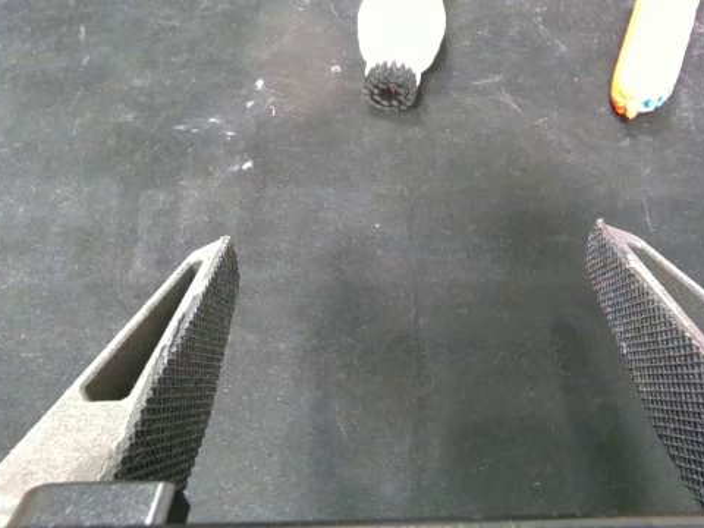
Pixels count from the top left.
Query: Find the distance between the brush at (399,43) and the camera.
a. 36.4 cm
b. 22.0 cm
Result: b. 22.0 cm
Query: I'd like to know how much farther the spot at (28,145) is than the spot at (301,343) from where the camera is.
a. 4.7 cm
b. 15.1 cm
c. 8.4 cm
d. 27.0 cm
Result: a. 4.7 cm
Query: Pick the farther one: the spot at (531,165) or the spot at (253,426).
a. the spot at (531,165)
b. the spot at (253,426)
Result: a. the spot at (531,165)
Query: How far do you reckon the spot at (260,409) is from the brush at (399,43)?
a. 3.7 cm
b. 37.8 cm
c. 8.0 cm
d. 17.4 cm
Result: d. 17.4 cm
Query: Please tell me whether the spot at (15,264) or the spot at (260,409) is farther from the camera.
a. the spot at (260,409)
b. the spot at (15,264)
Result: b. the spot at (15,264)
